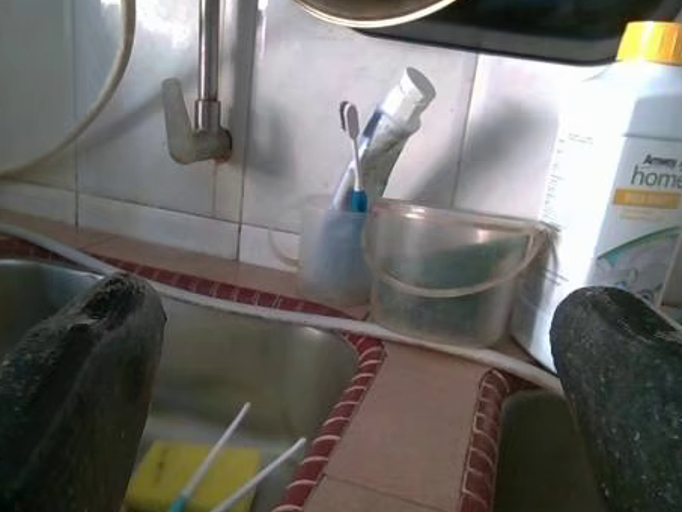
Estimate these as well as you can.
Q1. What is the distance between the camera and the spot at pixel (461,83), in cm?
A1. about 48.9 centimetres

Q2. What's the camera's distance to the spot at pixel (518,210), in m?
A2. about 0.500 metres

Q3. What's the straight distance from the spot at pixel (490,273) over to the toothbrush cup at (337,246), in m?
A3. about 0.127 metres

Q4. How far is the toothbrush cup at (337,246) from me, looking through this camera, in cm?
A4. about 48.2 centimetres

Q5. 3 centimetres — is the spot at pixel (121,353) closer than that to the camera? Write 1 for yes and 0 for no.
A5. 0

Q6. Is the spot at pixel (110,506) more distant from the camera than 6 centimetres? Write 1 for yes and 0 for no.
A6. 1

